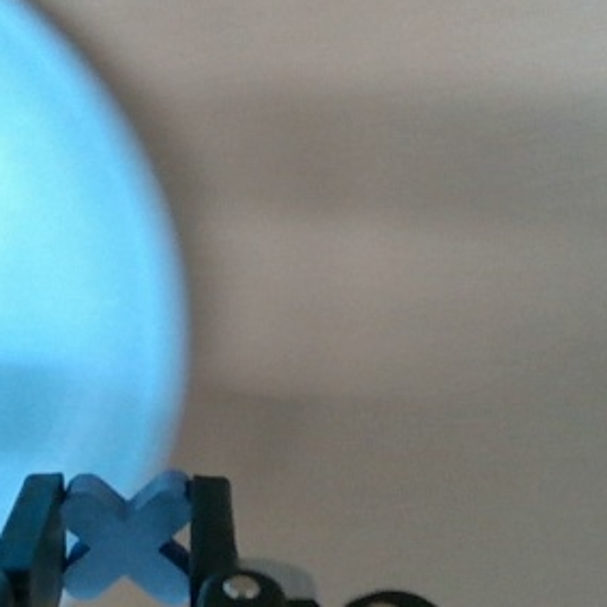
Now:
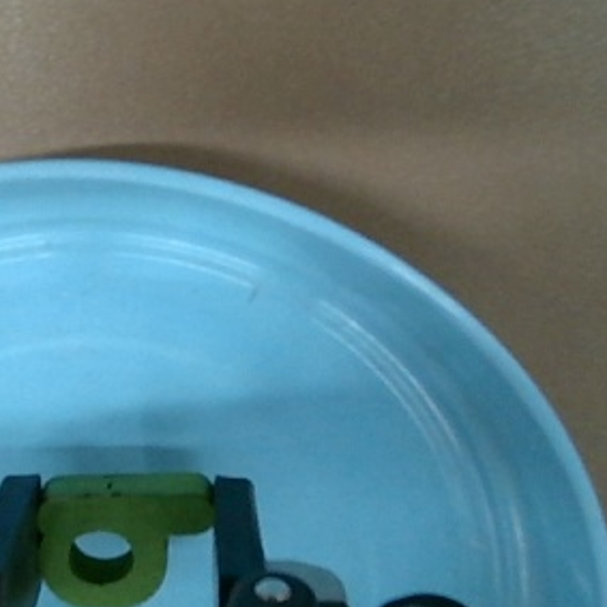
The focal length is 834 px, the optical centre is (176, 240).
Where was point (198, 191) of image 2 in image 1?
out of view
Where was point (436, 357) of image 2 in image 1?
[71, 119]
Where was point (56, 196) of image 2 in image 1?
out of view
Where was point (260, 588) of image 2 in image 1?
on the gripper
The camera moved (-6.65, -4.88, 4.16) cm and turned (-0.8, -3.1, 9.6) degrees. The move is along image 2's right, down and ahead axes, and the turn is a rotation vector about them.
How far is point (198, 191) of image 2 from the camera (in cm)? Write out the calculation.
Match in image 1: out of view, so can't triangulate
Depth ≈ 13.5 cm
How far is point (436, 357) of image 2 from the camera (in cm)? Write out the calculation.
Match in image 1: (71, 119)
Lens distortion: small
With the camera's turn undone = (71, 119) rotated by (0.8, 3.1, -9.6) degrees = (97, 123)
Parallax in x = 97 - 436 = -339 px
Pixels from centre = 97 - 176 = -79 px
Depth = (focal length * move right - pixels from centre * move ahead) / parallax = (834 * (-6.65) - (-79) * 4.16) / (-339) = (-5546.1 - (-328.64)) / (-339) = -5217.46 / (-339) = 15.4 cm
